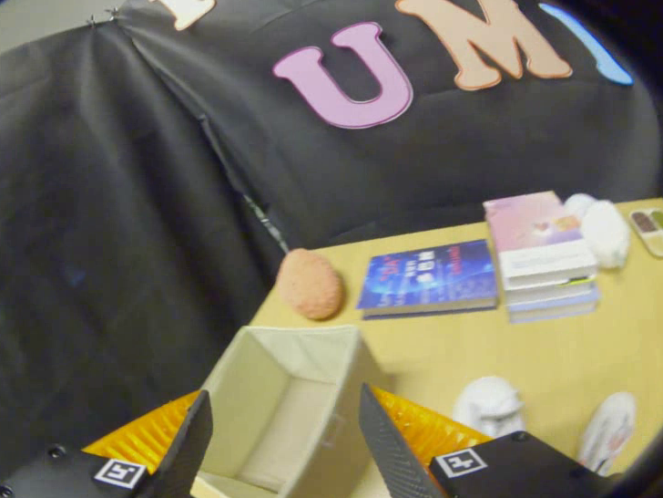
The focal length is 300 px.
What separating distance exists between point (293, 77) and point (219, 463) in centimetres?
94.4

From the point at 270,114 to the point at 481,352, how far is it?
2.602 ft

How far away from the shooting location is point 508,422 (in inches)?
9.48

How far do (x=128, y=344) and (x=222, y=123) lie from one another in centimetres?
77.0

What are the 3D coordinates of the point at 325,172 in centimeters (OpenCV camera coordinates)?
(-1.1, -24.5, 81.7)

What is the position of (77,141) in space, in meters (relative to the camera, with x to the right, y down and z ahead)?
(-0.653, -0.365, 0.537)

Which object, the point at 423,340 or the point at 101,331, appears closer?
the point at 423,340

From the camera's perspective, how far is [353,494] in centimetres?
25.0

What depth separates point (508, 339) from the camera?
1.244ft

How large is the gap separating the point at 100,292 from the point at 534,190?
3.680 ft

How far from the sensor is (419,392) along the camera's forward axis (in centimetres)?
36.8

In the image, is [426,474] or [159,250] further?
[159,250]

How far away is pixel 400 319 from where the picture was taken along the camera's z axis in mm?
513

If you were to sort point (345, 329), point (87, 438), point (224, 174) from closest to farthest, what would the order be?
point (345, 329) < point (87, 438) < point (224, 174)

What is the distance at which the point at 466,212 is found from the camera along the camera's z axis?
2.440 feet

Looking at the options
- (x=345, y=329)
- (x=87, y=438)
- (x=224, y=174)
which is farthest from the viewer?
(x=224, y=174)

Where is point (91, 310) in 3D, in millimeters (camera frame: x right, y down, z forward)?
(-574, 157, 536)

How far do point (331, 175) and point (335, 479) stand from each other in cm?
77.8

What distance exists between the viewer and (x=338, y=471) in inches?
9.06

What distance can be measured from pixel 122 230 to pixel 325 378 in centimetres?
63.8

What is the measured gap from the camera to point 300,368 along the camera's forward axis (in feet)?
1.450

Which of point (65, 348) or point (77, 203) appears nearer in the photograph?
point (65, 348)

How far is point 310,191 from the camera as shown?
869 millimetres
